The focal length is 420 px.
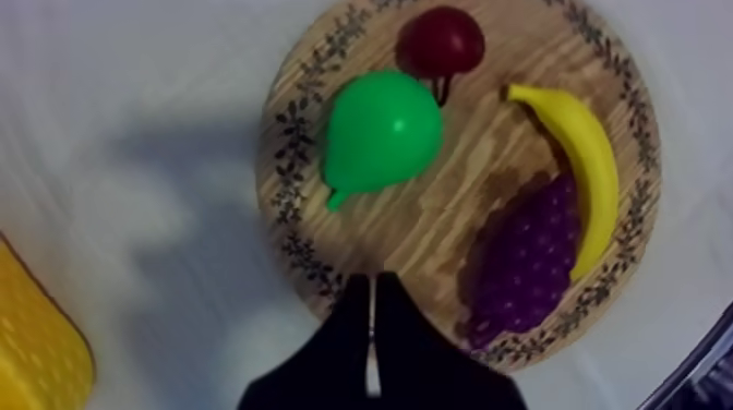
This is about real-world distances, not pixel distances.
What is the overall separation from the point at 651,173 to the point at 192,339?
0.409 m

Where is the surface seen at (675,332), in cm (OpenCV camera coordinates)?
(32.5, 13.0, 34.0)

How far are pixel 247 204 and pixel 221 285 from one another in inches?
2.55

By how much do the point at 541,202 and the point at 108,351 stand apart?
367mm

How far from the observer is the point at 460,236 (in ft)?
1.007

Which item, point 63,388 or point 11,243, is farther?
point 11,243

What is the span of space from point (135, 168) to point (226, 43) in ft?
0.376

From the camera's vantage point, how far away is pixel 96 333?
296 millimetres

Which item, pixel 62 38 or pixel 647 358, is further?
pixel 647 358

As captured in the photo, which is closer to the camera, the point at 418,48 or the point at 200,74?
the point at 418,48

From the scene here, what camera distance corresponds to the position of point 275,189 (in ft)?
0.922

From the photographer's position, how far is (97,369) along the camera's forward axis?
0.986ft

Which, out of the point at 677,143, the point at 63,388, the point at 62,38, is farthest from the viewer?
the point at 677,143

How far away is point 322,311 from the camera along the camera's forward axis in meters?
0.296

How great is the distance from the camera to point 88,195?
28.1 cm

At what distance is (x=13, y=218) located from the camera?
0.905 feet

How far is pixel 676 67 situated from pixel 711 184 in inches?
4.93

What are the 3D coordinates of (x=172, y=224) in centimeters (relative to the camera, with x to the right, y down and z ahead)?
(-14.3, 1.2, 29.0)

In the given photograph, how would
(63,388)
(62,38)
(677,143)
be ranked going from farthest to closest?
(677,143) → (62,38) → (63,388)

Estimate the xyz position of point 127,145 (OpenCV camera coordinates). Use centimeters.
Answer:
(-18.0, -4.7, 27.8)

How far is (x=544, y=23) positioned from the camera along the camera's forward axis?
0.285m

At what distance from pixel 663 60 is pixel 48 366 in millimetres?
571

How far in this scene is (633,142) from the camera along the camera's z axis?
302 mm
